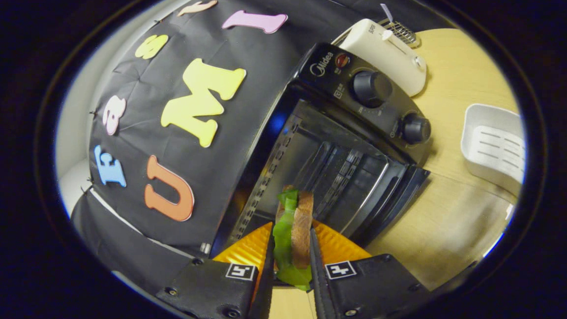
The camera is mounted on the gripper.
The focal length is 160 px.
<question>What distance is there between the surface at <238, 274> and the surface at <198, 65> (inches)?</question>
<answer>25.8</answer>
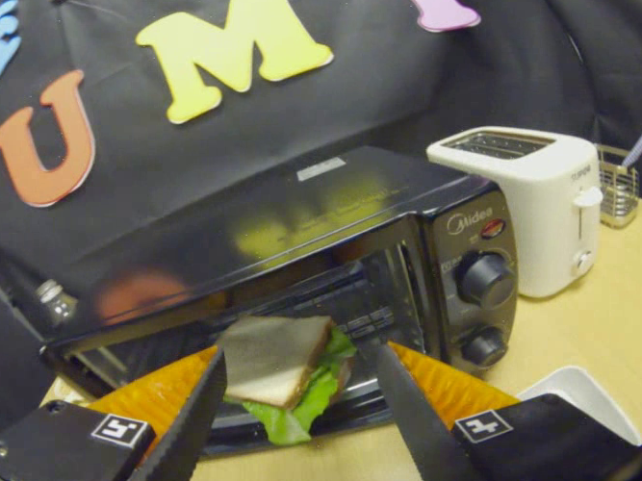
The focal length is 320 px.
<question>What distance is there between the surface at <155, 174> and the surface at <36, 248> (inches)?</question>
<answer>14.2</answer>
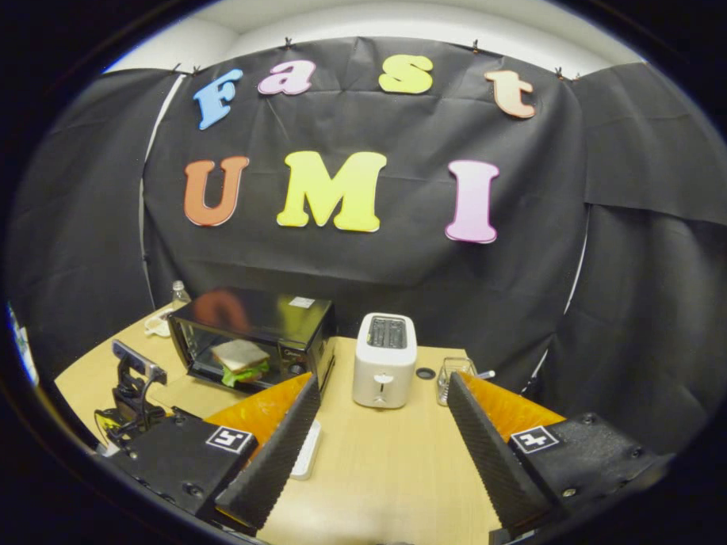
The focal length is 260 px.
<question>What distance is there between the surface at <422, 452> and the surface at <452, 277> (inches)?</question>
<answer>21.8</answer>
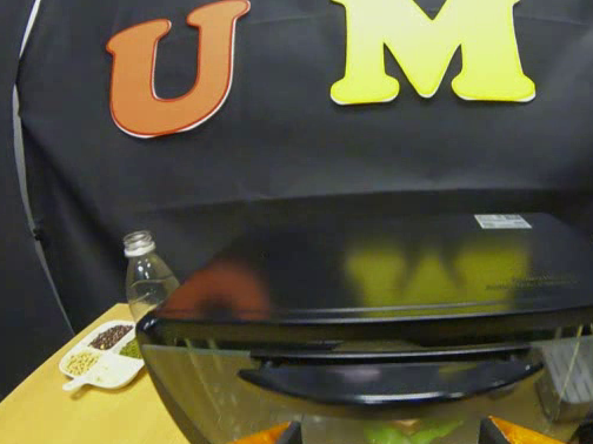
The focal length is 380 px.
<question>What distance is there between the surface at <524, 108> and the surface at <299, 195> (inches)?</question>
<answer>15.5</answer>
